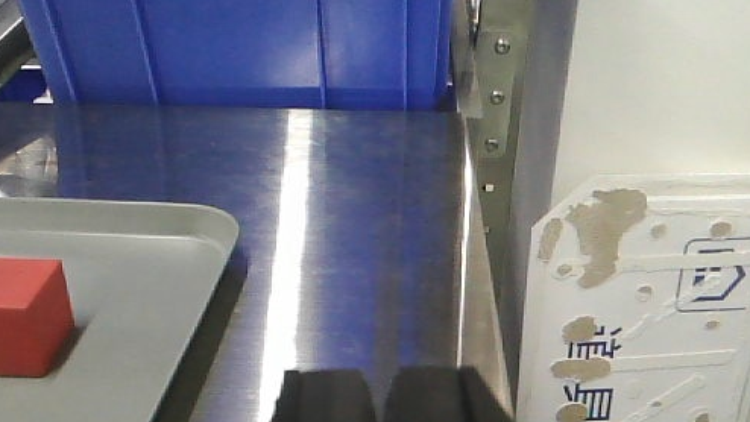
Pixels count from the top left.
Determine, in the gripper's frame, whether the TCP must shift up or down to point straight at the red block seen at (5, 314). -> down
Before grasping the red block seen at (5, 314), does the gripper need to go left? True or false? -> true
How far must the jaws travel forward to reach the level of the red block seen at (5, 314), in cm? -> around 16.8 centimeters
